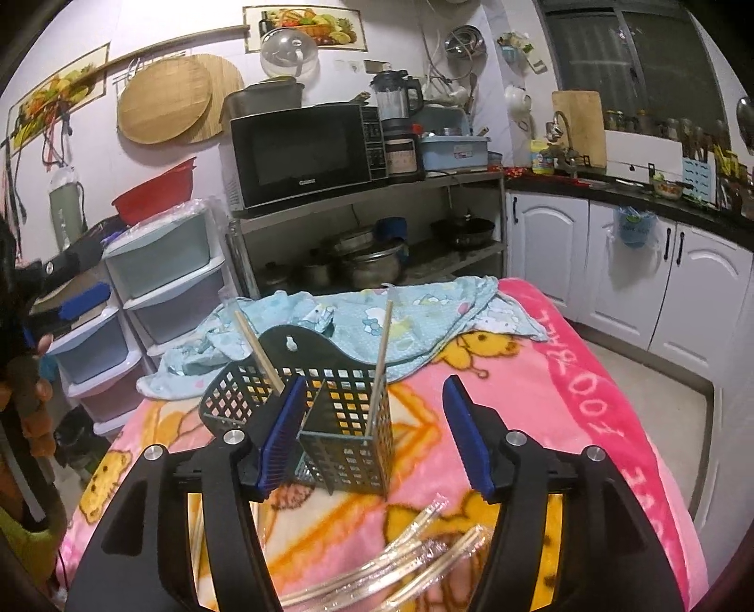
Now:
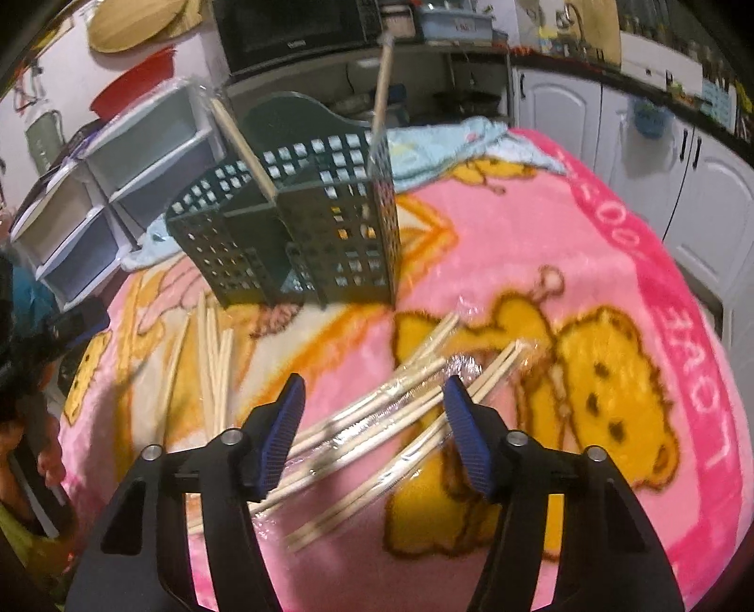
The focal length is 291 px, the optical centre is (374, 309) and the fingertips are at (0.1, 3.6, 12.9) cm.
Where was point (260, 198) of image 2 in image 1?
[280, 407]
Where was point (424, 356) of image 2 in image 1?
[406, 539]
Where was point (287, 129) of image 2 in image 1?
[303, 355]
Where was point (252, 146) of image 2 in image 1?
[271, 359]
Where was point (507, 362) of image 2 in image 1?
[468, 540]
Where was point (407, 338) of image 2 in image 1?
[395, 525]
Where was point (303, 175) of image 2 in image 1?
[317, 403]
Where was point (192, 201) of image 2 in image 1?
[220, 395]
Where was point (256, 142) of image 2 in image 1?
[275, 356]
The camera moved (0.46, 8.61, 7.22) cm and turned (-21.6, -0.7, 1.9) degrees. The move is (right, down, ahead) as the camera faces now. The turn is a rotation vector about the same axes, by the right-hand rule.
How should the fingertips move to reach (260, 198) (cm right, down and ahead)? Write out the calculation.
In image 1: (280, 407)
Lens distortion: too large to triangulate
Depth by eye ≈ 20.6 cm
Right of the camera ≈ -9.1 cm
Down from the camera ≈ -8.8 cm
Offset = (right, down, depth) - fingertips = (-9.1, -8.8, 20.6) - (0.1, 3.6, 12.9) = (-9.2, -12.4, 7.7) cm
Is that point where the fingertips would close? no
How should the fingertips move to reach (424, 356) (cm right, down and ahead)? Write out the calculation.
In image 1: (406, 539)
Lens distortion: too large to triangulate
Depth by eye ≈ 18.6 cm
Right of the camera = (x - centre x) * depth / focal length = (424 - 374) * 18.6 / 291 = 3.2 cm
Down from the camera = (y - centre y) * depth / focal length = (356 - 309) * 18.6 / 291 = 3.0 cm
Offset = (right, down, depth) - fingertips = (3.2, 3.0, 18.6) - (0.1, 3.6, 12.9) = (3.1, -0.6, 5.7) cm
Is that point where the fingertips would close? no
